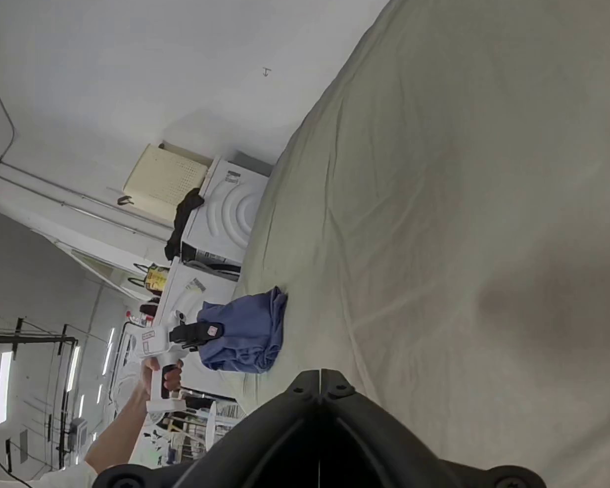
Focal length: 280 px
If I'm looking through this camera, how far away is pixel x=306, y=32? It's 35.1in away.
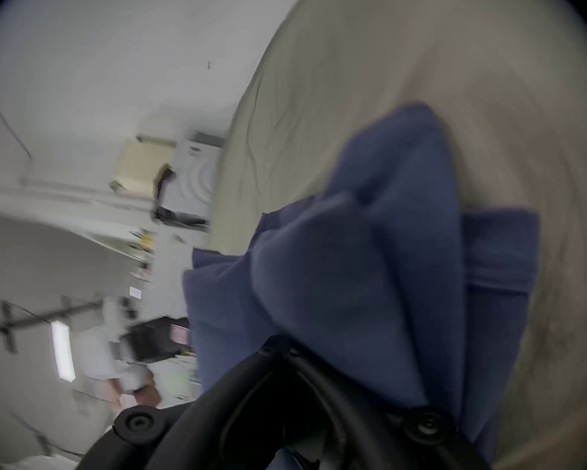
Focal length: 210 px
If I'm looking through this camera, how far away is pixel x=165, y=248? It's 44.3in away.
